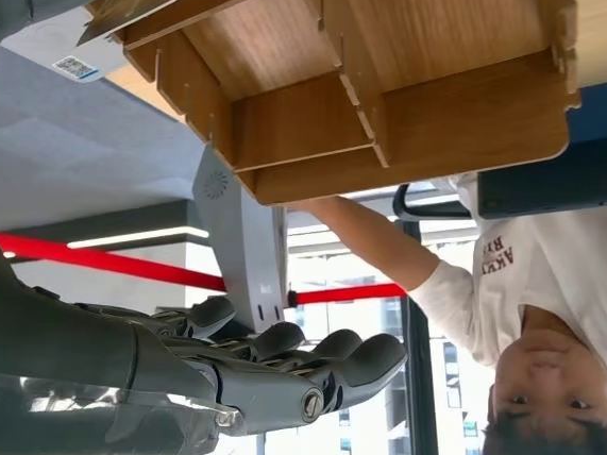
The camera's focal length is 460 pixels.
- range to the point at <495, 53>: 27 cm
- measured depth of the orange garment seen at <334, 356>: can't see any orange garment
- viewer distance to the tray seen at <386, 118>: 30 cm
